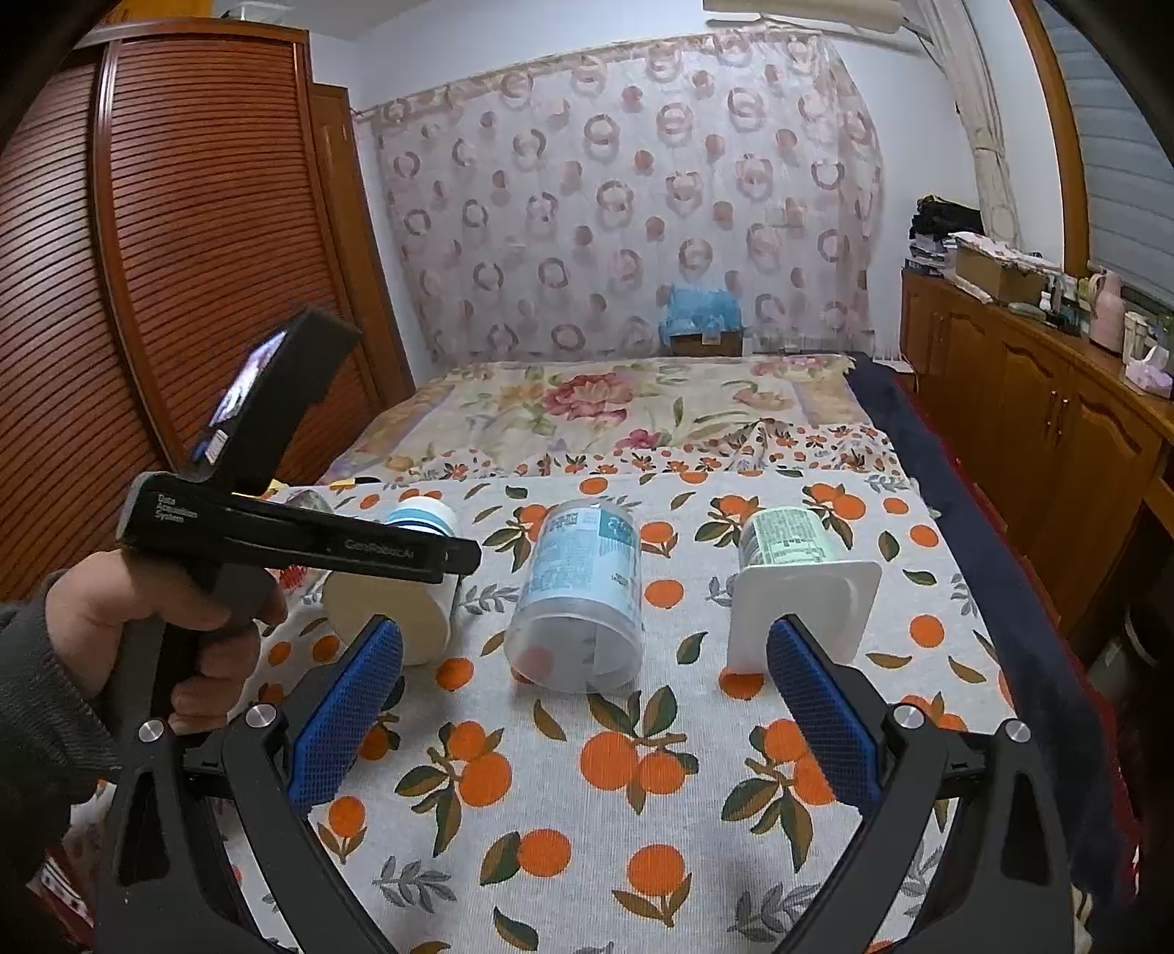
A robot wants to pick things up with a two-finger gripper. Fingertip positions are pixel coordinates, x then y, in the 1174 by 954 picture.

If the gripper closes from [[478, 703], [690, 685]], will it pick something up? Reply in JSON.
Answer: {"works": false, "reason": "misses"}

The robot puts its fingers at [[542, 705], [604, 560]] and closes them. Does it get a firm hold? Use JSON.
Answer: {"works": false, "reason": "finger_hits_object"}

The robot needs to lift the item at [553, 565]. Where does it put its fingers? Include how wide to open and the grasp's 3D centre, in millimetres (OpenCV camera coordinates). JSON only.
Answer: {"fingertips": [[498, 612], [678, 582]], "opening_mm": 88, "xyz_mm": [2, 49, 212]}

